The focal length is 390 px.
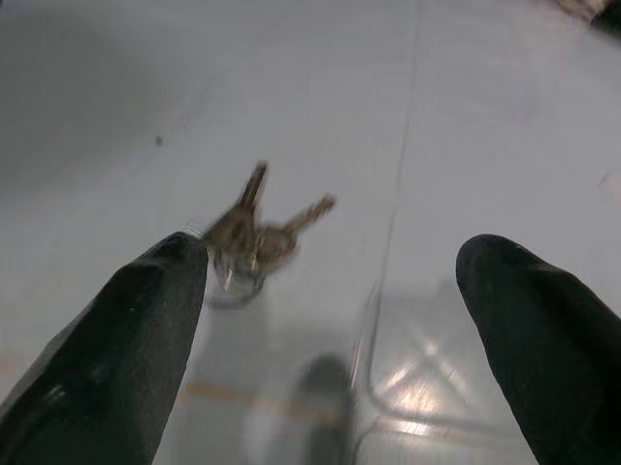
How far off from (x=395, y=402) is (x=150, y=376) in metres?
0.078

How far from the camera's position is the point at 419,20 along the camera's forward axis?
33.4 cm

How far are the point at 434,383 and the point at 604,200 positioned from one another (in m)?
0.167

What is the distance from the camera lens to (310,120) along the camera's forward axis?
199 millimetres

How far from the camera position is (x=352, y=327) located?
0.423 ft

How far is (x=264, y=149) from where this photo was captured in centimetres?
17.6

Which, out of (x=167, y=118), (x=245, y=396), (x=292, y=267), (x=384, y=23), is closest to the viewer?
(x=245, y=396)

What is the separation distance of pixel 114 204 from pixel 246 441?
0.296ft

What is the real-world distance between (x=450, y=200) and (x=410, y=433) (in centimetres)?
10.8

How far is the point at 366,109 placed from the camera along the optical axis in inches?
8.62

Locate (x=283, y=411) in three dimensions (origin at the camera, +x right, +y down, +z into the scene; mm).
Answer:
(-7, 51, 108)

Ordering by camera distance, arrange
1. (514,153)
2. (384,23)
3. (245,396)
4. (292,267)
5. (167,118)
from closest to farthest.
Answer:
(245,396), (292,267), (167,118), (514,153), (384,23)

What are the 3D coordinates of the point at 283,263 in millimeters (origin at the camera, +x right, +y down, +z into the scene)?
(-9, 12, 137)

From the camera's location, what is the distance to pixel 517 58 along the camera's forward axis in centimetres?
33.3

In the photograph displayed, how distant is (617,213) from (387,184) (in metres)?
0.133

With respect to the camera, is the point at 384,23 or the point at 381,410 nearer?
the point at 381,410

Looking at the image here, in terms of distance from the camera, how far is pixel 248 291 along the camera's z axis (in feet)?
0.419

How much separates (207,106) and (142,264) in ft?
0.422

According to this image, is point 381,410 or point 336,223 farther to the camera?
point 336,223

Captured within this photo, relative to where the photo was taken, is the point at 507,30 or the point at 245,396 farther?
the point at 507,30

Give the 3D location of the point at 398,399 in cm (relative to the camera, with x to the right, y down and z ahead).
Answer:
(2.7, 5.2, 11.7)

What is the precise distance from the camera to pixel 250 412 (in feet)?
0.347

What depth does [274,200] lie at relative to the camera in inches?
6.15
